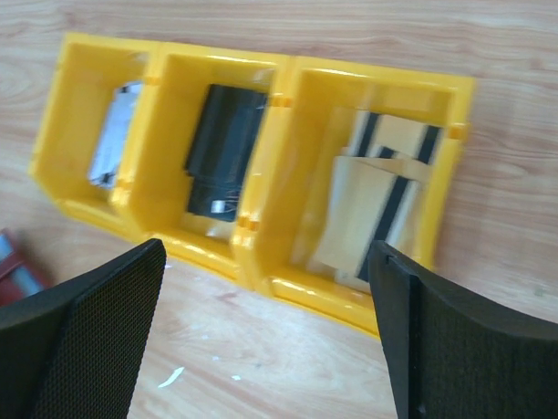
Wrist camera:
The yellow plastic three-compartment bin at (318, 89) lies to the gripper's right.
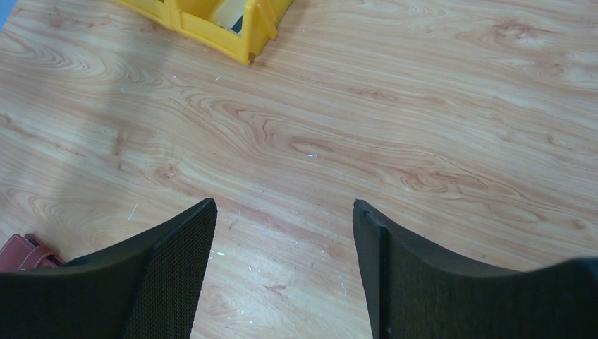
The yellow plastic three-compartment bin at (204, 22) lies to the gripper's left.
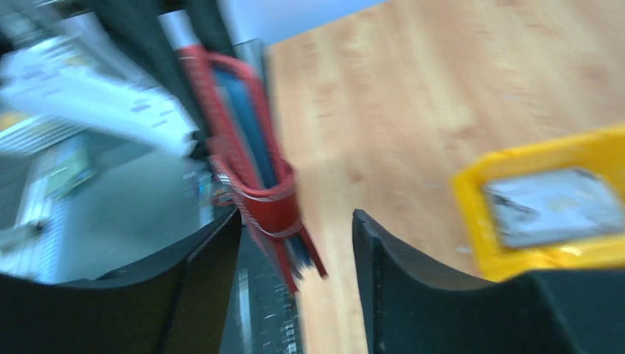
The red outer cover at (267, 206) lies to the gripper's left.
